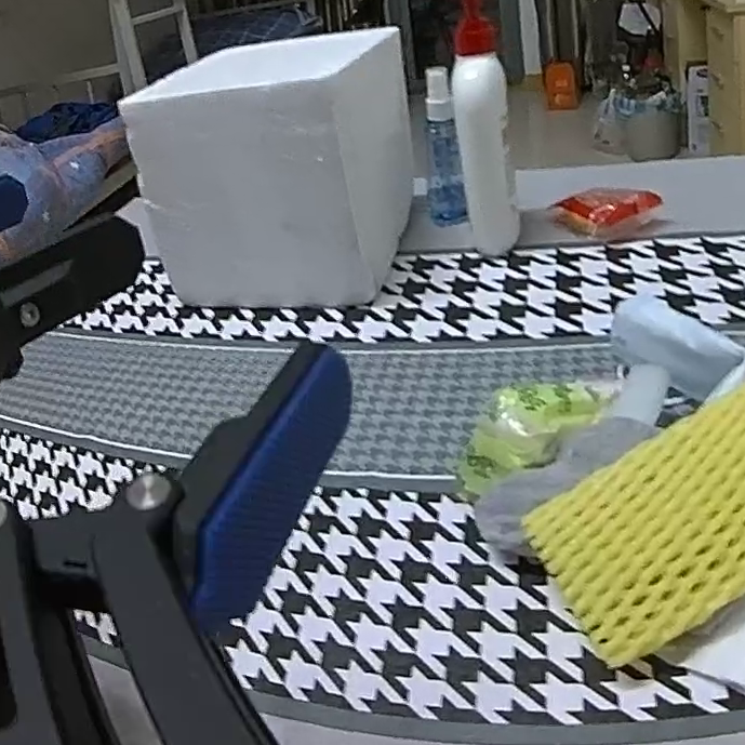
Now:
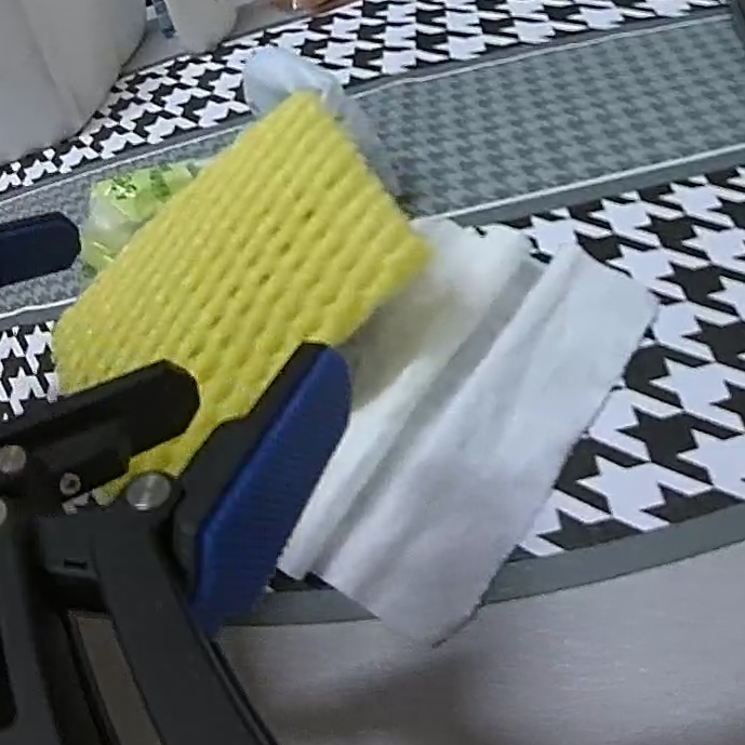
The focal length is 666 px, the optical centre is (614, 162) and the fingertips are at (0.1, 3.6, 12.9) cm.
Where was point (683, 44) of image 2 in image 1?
out of view
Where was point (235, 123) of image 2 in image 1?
[570, 341]
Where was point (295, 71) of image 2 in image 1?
[692, 329]
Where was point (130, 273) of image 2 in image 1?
[629, 487]
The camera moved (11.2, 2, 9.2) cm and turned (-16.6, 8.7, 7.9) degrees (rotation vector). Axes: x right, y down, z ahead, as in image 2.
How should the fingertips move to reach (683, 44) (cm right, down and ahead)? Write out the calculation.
In image 1: out of view, so can't triangulate
Depth: about 30.3 cm
Right of the camera = (x - centre x) * depth / focal length = (683 - 614) * 30.3 / 666 = 3.1 cm
Down from the camera = (y - centre y) * depth / focal length = (44 - 162) * 30.3 / 666 = -5.4 cm
Offset = (right, down, depth) - fingertips = (3.1, -5.4, 30.3) - (0.1, 3.6, 12.9) = (3.0, -9.0, 17.4) cm
Between the fingers? no
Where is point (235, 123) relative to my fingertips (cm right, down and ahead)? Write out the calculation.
In image 1: (570, 341)
Lens distortion: too large to triangulate
Depth: about 29.4 cm
Right of the camera: about -19.0 cm
Down from the camera: about -1.9 cm
Offset = (right, down, depth) - fingertips = (-19.0, -1.9, 29.4) - (0.1, 3.6, 12.9) = (-19.1, -5.5, 16.5) cm
Between the fingers? no
